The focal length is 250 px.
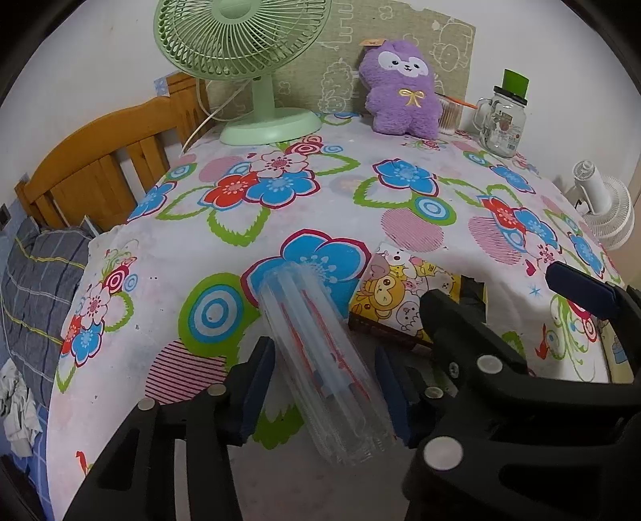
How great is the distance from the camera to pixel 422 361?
123mm

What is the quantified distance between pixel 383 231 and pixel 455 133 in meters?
0.419

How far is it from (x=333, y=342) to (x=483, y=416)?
8.0 centimetres

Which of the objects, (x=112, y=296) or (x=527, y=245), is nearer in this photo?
(x=112, y=296)

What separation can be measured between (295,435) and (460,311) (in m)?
0.092

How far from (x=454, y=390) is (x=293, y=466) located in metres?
0.092

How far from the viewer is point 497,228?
19.9cm

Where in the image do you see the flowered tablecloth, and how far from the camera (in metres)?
(280, 224), 0.194 metres

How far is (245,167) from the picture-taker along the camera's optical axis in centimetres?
26.5

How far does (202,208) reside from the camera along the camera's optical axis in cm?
21.4

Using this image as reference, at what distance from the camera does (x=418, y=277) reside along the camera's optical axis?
130mm

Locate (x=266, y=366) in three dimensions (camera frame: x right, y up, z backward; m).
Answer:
(-0.024, -0.036, -0.097)

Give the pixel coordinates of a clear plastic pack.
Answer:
[320, 353]

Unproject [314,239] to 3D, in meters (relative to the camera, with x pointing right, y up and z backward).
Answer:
(-0.006, 0.030, -0.183)

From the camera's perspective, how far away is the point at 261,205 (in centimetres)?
21.1

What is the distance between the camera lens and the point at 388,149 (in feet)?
0.981

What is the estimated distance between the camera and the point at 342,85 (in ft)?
1.260

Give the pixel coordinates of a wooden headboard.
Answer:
(100, 168)

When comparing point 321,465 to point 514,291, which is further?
point 514,291
